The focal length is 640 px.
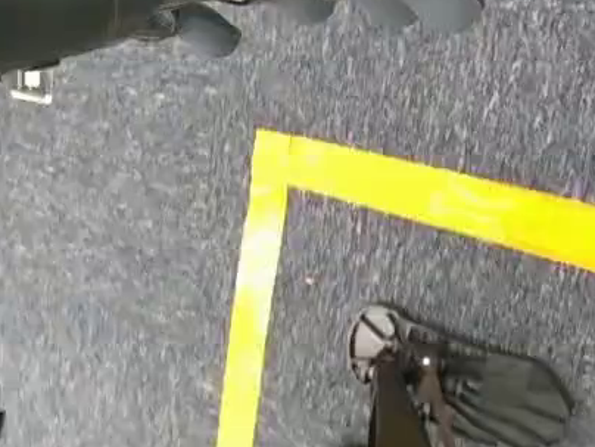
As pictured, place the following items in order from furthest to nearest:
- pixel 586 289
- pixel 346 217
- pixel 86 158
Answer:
pixel 86 158, pixel 346 217, pixel 586 289

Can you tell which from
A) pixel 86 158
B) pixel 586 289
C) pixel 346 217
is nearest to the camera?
pixel 586 289

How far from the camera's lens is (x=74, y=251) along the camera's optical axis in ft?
3.394

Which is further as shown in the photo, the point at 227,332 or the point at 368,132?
the point at 227,332

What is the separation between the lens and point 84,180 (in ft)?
3.265

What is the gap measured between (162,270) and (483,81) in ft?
1.714

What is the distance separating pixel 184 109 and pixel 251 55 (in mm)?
132

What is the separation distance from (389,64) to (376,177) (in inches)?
4.72

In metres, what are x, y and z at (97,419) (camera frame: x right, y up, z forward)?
(-0.327, -0.320, 1.061)

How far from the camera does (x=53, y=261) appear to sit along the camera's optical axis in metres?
1.076

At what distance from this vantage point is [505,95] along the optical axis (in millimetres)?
592

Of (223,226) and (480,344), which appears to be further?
(223,226)

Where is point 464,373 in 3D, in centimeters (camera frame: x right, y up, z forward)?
(16.5, -14.8, 63.3)

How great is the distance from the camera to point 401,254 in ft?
2.229

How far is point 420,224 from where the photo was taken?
662mm

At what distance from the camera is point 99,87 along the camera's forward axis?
3.098 feet

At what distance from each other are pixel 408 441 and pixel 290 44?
1.502ft

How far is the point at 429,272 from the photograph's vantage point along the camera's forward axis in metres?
0.663

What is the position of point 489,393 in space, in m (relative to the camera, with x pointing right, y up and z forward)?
(0.187, -0.164, 0.622)

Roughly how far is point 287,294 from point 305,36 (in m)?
0.305

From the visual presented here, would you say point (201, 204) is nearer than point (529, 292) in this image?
No

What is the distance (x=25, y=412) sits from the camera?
1.193 m

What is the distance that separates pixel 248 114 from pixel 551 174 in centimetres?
36.8
